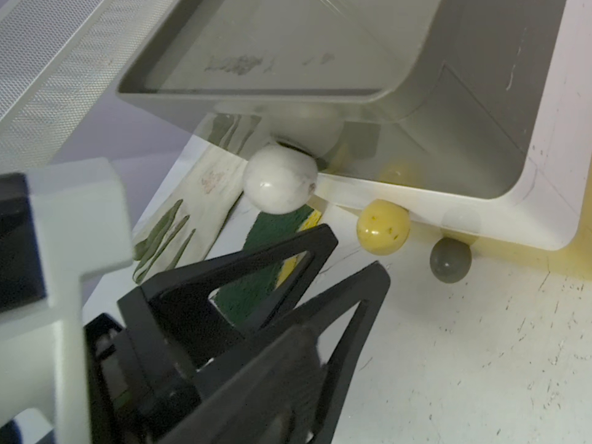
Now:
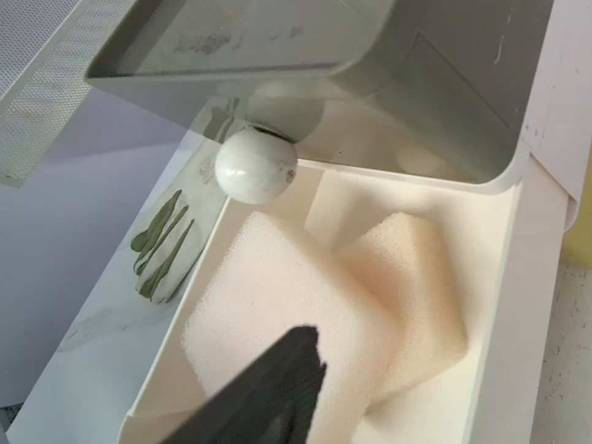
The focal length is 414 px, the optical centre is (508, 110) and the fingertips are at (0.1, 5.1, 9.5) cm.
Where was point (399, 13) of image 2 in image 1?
[429, 48]
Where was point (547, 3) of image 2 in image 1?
[553, 33]
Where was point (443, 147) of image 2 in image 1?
[459, 166]
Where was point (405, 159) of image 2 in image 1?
[421, 175]
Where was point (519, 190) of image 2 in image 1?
[525, 206]
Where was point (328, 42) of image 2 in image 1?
[357, 69]
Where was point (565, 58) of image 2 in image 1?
[568, 82]
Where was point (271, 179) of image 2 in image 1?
[295, 191]
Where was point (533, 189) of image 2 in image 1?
[538, 204]
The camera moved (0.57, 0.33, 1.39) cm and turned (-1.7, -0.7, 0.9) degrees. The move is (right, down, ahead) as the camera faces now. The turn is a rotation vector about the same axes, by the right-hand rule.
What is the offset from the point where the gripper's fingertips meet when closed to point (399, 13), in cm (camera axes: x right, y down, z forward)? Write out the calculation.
Same point in image 1: (429, 48)
Lens distortion: small
Corrected for the turn = (429, 48) rotated by (1.7, 0.7, -0.9) degrees = (433, 37)
Parallax in x = 433 − 399 = 34 px
Pixels from centre = 433 − 508 = -75 px
Depth = (focal length × move right − pixels from centre × move ahead) ÷ parallax = (414 × 0.57 − (-75) × 1.39) ÷ 34 = (235.98 − (-104.25)) ÷ 34 = 340.23 ÷ 34 = 10.0 cm
Right of the camera = (x − centre x) × depth ÷ focal length = (399 − 508) × 10.0 ÷ 414 = -2.6 cm
Down from the camera = (y − centre y) × depth ÷ focal length = (13 − 110) × 10.0 ÷ 414 = -2.3 cm
Offset = (right, down, depth) − fingertips = (-2.6, -2.3, 10.0) − (0.1, 5.1, 9.5) = (-2.7, -7.4, 0.5) cm
Between the fingers? no
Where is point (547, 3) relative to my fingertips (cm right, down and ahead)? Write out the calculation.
Same point in image 1: (553, 33)
Lens distortion: small, but non-square pixels can throw off triangulation
Depth by eye ≈ 17.2 cm
Right of the camera ≈ 1.6 cm
Down from the camera ≈ -4.1 cm
Offset = (right, down, depth) − fingertips = (1.6, -4.1, 17.2) − (0.1, 5.1, 9.5) = (1.5, -9.2, 7.7) cm
Between the fingers? no
